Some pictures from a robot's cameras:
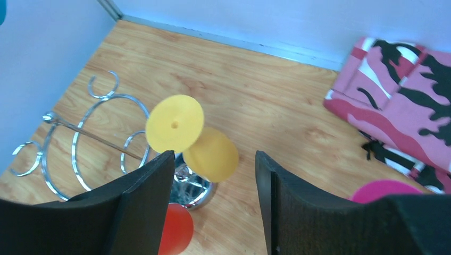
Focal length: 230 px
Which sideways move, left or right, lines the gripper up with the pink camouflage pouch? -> right
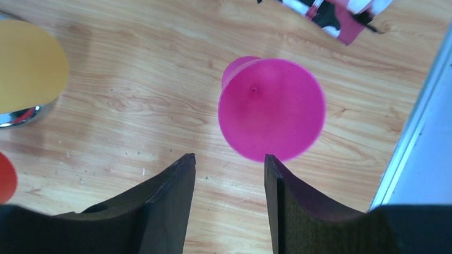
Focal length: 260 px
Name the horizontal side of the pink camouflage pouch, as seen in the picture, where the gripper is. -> left
